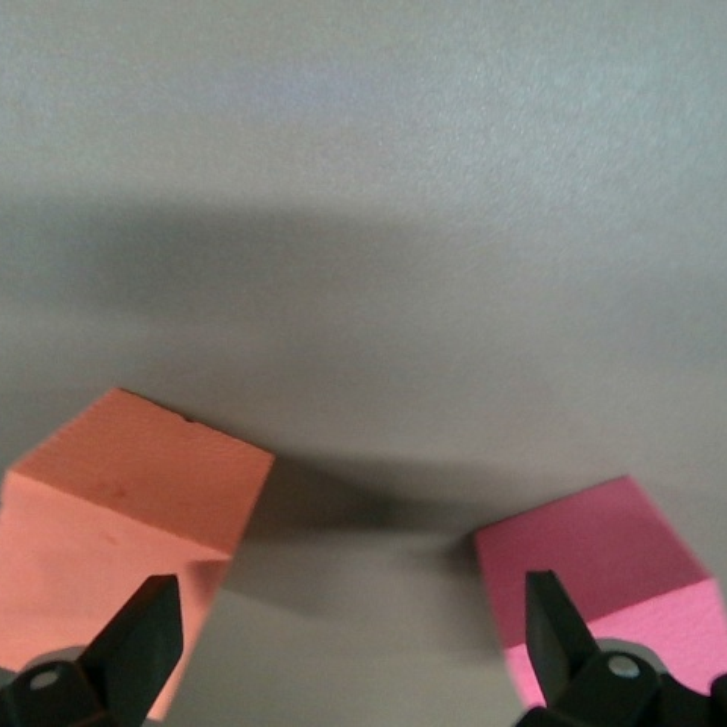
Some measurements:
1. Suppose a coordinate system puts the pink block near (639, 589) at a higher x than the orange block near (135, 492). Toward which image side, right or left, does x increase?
right
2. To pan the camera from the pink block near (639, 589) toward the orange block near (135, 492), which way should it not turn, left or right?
right
